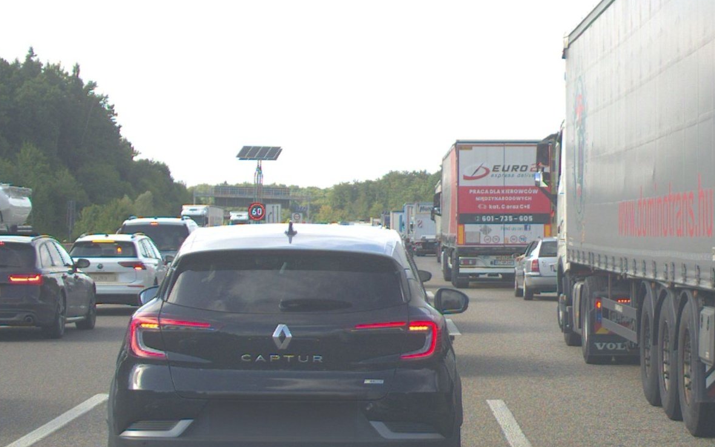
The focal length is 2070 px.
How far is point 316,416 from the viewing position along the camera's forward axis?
9.91 m

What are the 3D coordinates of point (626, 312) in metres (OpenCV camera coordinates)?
(3.01, 0.99, 23.12)

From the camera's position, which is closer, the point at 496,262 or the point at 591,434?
the point at 591,434

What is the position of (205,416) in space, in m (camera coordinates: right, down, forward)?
(-0.73, 0.92, 9.96)

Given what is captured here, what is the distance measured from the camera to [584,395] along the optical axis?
19.5m

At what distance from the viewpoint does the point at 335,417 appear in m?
9.99

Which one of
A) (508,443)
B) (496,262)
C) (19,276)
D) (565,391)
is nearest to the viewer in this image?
(508,443)

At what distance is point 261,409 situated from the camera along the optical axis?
390 inches

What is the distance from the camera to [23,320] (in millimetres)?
28024

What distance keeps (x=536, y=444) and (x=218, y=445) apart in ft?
17.9

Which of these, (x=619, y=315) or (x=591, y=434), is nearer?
(x=591, y=434)

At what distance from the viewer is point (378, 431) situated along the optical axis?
9.90m

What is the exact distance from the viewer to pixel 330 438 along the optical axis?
32.4 ft

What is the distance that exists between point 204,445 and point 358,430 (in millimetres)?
740

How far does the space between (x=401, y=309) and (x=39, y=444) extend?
5370 mm

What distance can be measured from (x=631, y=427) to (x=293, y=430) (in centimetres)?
690

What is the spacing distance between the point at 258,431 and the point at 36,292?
1862 centimetres

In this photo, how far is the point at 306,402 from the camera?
9893 millimetres

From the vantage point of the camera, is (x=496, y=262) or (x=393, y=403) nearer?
(x=393, y=403)

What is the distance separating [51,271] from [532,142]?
28.1 m

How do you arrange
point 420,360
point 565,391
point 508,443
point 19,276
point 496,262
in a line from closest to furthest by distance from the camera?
point 420,360
point 508,443
point 565,391
point 19,276
point 496,262

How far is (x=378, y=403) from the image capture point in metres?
9.90

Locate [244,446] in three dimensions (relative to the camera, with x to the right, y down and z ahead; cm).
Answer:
(-53, 105, 985)
